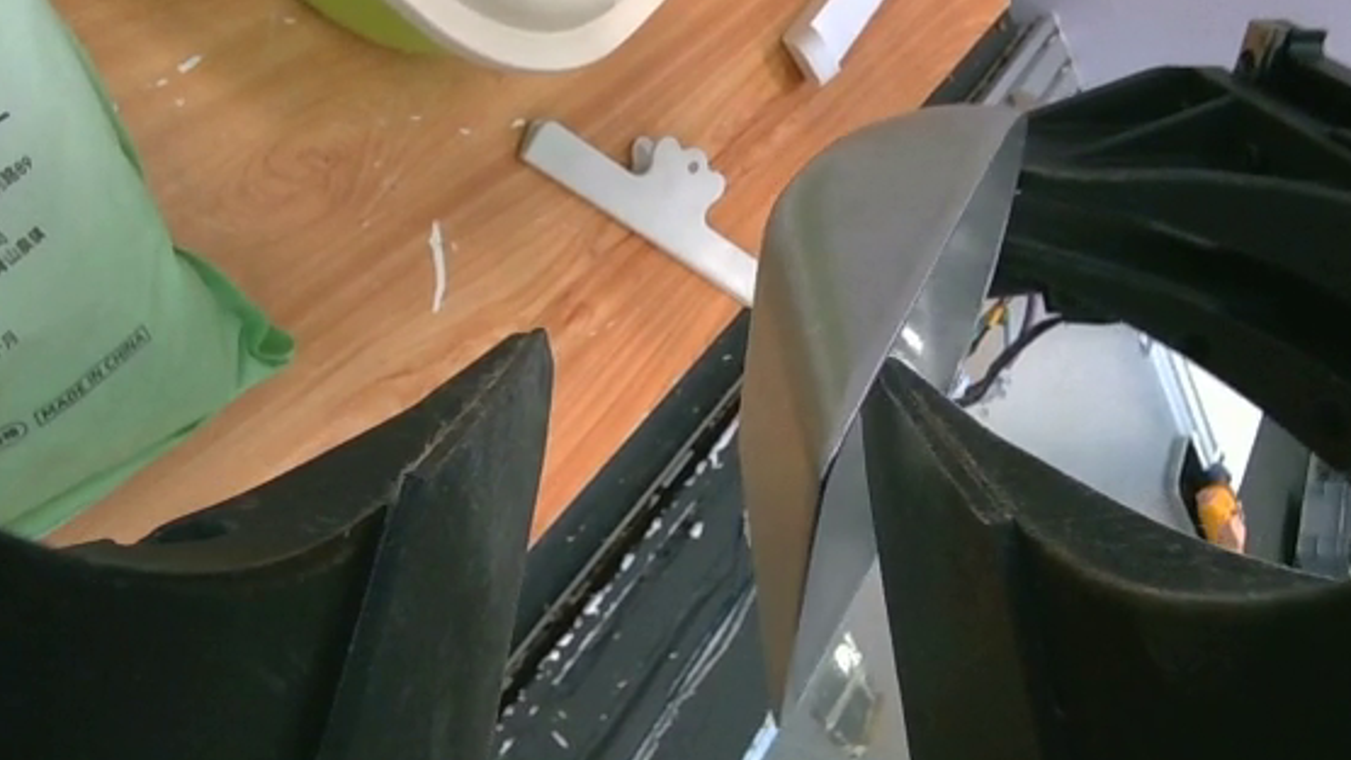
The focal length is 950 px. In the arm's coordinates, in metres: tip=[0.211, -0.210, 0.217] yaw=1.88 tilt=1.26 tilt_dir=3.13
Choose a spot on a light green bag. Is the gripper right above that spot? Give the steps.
Light green bag: at (78, 341)
Going straight down, the gripper lands at: (702, 359)
Error right in the image ~ -0.058 m
Error up in the image ~ 0.008 m
Image right, in the arm's axes = (cos(yaw), sin(yaw)) = (cos(1.88), sin(1.88)) = (-0.304, 0.953)
Image up, in the arm's axes = (-sin(yaw), cos(yaw)) = (-0.953, -0.304)
Move = error right * image right + error up * image up = -0.058 * (-0.304, 0.953) + 0.008 * (-0.953, -0.304) = (0.010, -0.058) m
New position = tip + move = (0.211, -0.210) + (0.010, -0.058) = (0.221, -0.268) m
Distance to move = sqrt(0.010**2 + (-0.058)**2) = 0.059 m
Lined up (within 0.02 m)? 0.059 >= 0.02, so no
